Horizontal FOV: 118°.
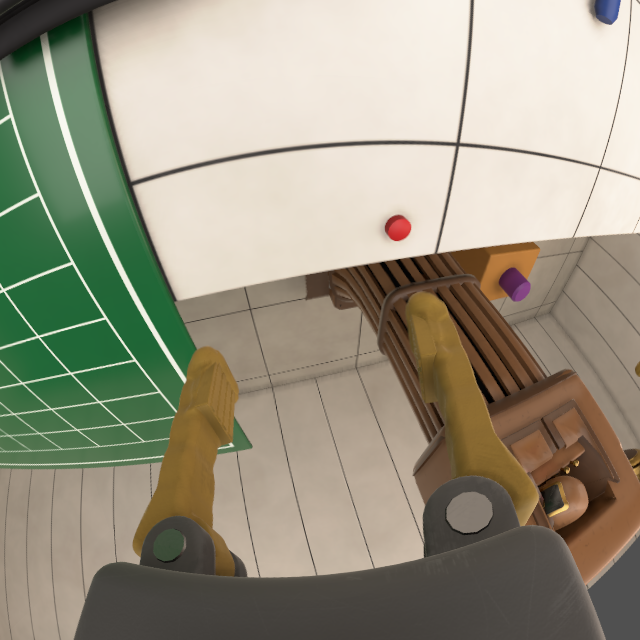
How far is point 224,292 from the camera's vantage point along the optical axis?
1.177m

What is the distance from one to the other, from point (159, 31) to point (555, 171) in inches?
14.68

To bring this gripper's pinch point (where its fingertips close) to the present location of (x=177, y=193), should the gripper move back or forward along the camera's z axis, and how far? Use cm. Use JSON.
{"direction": "forward", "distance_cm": 5.3}

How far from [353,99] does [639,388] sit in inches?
94.48

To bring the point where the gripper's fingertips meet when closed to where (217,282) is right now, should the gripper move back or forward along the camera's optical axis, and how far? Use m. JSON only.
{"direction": "forward", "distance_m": 0.117}

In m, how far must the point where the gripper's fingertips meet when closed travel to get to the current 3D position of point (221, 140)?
0.147

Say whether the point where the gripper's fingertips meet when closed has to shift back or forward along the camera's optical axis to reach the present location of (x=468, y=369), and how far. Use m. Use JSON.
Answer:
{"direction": "back", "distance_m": 0.052}

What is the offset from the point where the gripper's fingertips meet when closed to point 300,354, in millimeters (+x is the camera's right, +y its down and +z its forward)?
(-98, 163, 1444)

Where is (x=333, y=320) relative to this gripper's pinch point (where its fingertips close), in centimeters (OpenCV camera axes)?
(6.5, -1.1, 132.1)

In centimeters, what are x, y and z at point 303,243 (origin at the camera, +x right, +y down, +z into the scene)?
(-1.3, -6.2, 24.7)

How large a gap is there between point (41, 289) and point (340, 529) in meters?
1.429

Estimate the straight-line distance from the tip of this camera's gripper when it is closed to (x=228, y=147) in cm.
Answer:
14.4

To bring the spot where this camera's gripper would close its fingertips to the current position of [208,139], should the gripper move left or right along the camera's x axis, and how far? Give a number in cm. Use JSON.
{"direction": "left", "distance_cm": 7.0}

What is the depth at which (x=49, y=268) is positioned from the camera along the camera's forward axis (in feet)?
0.594

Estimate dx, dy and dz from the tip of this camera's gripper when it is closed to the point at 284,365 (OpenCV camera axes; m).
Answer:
(-0.184, 0.225, 1.478)

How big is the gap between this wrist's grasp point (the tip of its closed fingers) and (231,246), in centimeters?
13.7

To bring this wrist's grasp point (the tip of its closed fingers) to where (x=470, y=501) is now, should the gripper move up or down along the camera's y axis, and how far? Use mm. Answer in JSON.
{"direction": "down", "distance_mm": 21}

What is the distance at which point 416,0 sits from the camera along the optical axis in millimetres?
119

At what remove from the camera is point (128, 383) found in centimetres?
30.1

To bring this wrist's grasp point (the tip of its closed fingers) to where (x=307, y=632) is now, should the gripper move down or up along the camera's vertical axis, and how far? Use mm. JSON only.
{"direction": "down", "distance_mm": 28}
